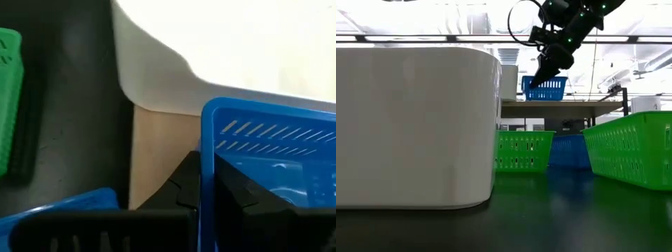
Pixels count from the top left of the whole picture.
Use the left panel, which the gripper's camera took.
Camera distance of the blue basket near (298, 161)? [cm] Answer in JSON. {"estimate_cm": 16.6}
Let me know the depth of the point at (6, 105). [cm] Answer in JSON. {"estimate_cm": 22.5}
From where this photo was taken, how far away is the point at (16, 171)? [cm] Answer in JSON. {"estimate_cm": 25.4}
